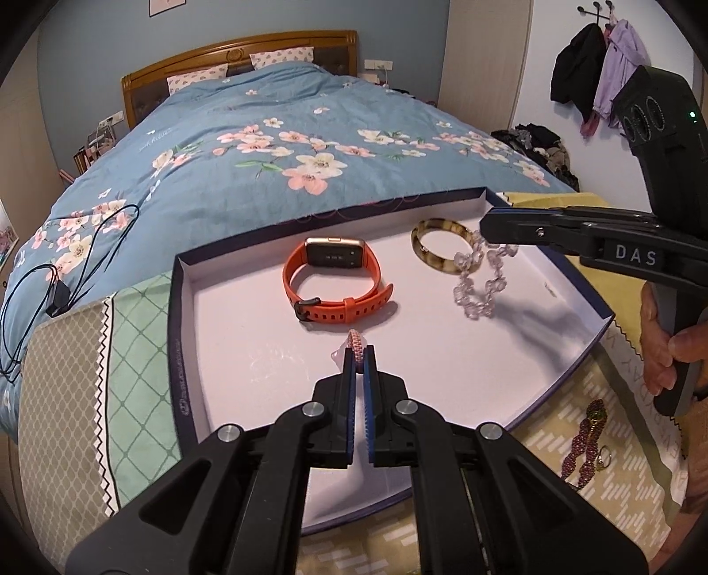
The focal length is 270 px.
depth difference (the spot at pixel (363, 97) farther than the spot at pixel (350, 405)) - 38.2 in
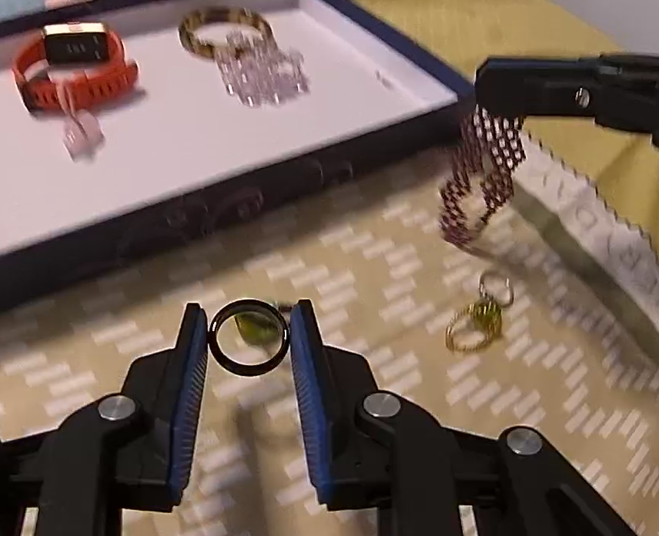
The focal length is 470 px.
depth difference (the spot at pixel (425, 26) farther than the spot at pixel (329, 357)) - 10.0 in
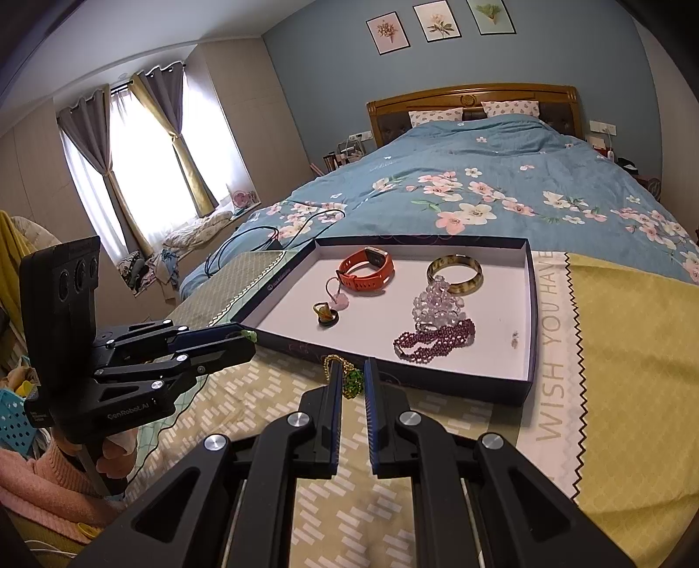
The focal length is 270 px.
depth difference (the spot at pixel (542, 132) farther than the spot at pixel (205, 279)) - 7.2 in
